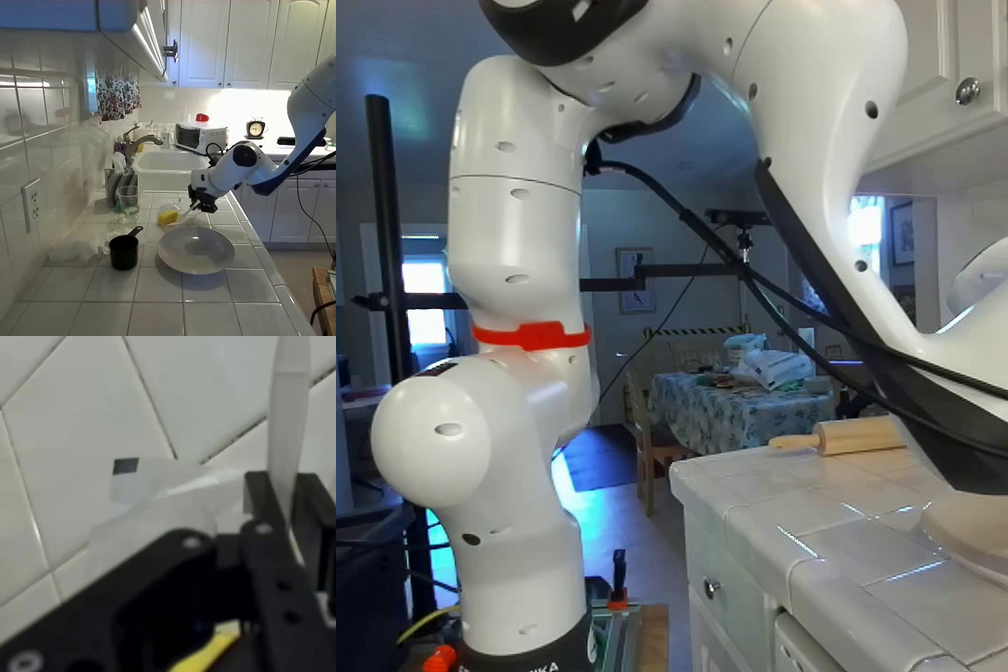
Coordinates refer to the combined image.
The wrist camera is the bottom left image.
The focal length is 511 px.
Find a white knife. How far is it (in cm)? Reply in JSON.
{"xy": [291, 383], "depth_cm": 16.2}
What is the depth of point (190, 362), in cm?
24.2
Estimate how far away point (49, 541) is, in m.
0.300
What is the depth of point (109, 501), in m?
0.268
